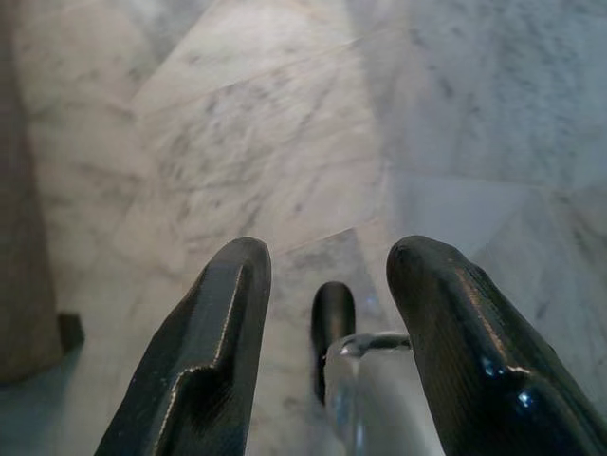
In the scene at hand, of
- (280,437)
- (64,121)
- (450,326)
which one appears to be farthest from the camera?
(64,121)

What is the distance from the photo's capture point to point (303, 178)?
2.188ft

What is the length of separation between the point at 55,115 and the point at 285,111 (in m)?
0.459

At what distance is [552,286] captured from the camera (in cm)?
64.1

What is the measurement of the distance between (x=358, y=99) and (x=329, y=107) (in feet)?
0.177

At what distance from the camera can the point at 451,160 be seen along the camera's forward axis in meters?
0.662

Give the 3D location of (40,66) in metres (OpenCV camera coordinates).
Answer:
(-0.544, -0.329, 0.786)

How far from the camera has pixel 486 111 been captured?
669 mm

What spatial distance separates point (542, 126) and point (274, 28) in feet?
1.650

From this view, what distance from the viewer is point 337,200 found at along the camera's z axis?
2.167ft

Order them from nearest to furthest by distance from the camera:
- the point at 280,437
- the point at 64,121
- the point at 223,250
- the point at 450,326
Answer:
1. the point at 450,326
2. the point at 223,250
3. the point at 280,437
4. the point at 64,121

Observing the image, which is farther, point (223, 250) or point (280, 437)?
point (280, 437)

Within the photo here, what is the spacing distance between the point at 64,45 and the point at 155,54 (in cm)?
22.6

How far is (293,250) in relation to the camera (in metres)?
0.654

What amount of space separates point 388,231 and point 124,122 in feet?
1.675

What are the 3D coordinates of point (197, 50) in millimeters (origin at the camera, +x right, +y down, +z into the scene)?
(-198, -319, 697)

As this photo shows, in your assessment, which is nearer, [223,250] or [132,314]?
[223,250]

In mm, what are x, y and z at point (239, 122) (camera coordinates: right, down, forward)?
(-119, -185, 681)

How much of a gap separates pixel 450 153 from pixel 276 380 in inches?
18.87

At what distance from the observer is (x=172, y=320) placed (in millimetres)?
66

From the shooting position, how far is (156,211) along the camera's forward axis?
0.670 m

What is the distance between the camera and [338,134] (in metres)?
0.673

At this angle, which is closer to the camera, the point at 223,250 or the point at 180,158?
the point at 223,250
